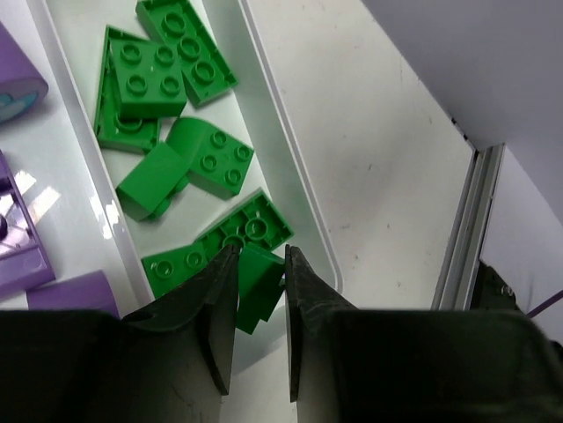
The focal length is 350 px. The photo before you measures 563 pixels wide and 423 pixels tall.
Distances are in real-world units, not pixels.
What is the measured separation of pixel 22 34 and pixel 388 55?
31.2cm

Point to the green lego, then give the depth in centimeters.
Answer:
[259,295], 14.8 centimeters

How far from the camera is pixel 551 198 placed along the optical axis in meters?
0.504

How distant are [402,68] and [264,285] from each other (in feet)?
1.039

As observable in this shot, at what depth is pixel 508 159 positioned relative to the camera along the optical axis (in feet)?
1.518

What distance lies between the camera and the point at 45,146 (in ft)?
0.546

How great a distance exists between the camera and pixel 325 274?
0.719 feet

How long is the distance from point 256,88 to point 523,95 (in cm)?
36.2

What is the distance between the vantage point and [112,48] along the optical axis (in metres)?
0.163

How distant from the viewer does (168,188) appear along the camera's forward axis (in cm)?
16.6

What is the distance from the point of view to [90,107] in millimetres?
181

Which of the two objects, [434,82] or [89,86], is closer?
[89,86]

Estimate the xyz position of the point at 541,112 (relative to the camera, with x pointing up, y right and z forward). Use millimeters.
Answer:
(122, 318, 408)

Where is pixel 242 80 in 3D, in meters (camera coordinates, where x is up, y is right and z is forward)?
(0.087, -0.021, 0.223)

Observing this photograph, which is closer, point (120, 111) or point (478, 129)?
point (120, 111)

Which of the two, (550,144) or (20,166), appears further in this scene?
(550,144)

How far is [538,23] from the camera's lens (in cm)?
34.1

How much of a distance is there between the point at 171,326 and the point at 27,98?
14.3 centimetres
